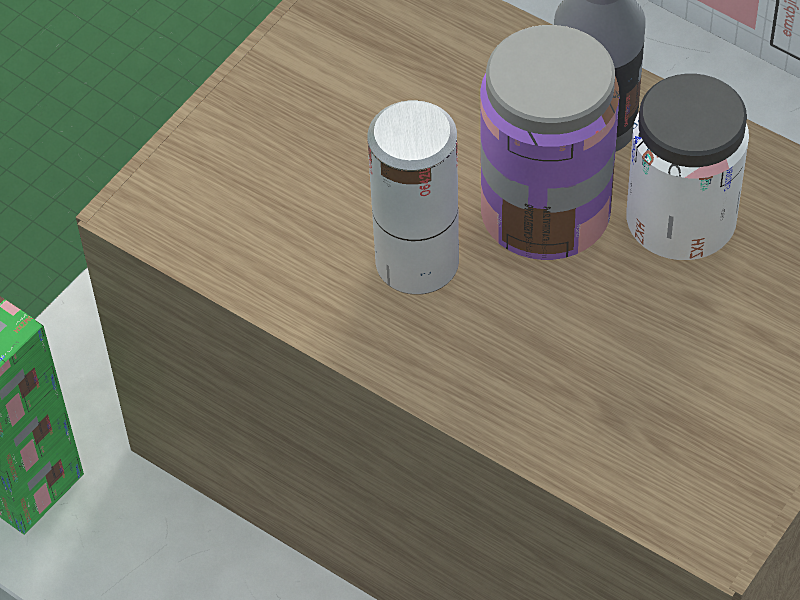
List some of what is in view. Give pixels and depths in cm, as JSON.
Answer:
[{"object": "jar", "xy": [548, 141], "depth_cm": 138.2}]

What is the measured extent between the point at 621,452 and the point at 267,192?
29.9 centimetres

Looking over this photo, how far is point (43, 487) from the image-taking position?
1685 mm

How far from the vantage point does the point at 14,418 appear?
1600mm

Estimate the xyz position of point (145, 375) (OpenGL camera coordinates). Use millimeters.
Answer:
(-177, -53, -1621)

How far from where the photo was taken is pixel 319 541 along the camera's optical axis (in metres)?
1.647

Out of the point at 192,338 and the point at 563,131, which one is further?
the point at 192,338

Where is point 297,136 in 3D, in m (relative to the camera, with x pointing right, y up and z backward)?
(-0.068, 0.109, -1.547)

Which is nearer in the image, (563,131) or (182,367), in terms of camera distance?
(563,131)

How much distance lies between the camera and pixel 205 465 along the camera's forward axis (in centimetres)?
167.2

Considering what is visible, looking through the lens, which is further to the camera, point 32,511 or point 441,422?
point 32,511

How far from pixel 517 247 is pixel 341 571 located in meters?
0.318

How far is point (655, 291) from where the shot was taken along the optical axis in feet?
4.808

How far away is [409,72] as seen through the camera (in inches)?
62.05

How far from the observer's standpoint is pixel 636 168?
143.2cm

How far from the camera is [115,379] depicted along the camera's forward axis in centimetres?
165.8

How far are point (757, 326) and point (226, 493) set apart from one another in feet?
1.442

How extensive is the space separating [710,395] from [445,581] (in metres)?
0.253
